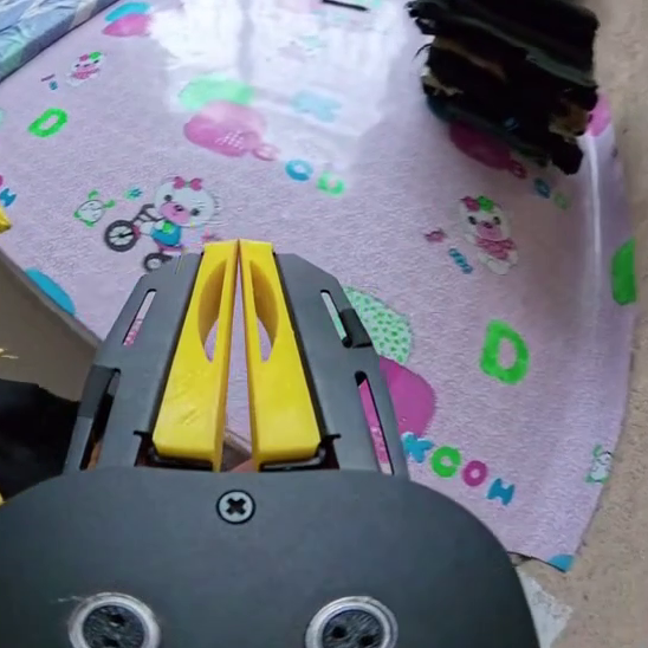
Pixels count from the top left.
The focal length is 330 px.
Find a pink play mat. Give the pixel, then the depth in centimetres. Not visible? Then just say 'unknown'.
(322, 59), 55.1 centimeters
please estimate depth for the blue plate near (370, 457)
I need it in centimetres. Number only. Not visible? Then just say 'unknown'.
unknown
Give me the depth of pixel (462, 185). I need it in centimetres. Number only.
52.1
Say the depth of pixel (75, 81). I need it in centimetres. Number only.
44.2
